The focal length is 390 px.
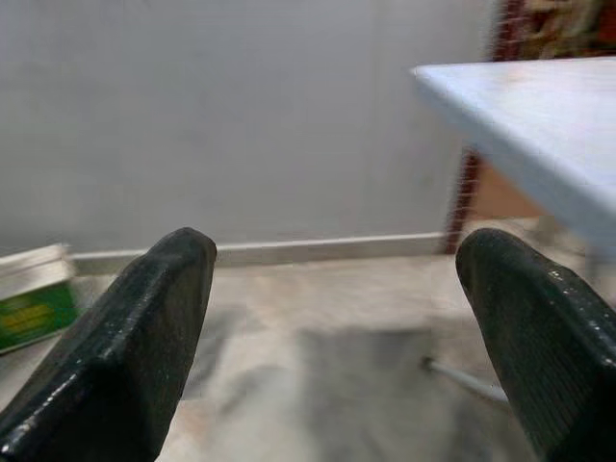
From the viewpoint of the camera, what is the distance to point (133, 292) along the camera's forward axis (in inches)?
2.64

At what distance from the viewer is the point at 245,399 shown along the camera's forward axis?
0.964 m

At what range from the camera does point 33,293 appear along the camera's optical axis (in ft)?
3.323

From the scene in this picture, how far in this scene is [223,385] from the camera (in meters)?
0.995

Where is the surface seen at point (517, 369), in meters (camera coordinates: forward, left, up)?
(0.076, -0.041, -0.028)

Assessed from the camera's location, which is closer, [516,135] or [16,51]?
[516,135]

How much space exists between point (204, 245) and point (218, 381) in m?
1.010

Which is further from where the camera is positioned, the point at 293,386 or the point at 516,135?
the point at 293,386

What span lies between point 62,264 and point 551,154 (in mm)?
1179

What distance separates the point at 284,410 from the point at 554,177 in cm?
80.3

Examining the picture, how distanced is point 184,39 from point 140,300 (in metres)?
1.048

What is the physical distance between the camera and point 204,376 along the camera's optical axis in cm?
101.5

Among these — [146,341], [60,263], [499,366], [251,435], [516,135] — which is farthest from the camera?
[60,263]

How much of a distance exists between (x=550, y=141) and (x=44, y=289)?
3.794ft

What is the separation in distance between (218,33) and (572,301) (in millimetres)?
1052

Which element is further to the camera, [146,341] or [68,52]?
[68,52]

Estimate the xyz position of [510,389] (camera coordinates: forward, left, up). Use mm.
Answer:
(79, -41, -33)

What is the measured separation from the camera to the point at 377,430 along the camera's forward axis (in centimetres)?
90.3

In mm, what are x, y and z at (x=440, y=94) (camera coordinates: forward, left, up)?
(617, -209, 206)

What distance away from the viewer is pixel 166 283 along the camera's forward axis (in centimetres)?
7.1

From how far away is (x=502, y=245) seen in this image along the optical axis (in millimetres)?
87

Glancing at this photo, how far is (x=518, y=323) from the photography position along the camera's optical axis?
0.076 meters

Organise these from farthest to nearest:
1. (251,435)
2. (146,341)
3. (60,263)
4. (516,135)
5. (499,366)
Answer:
(60,263)
(251,435)
(516,135)
(499,366)
(146,341)
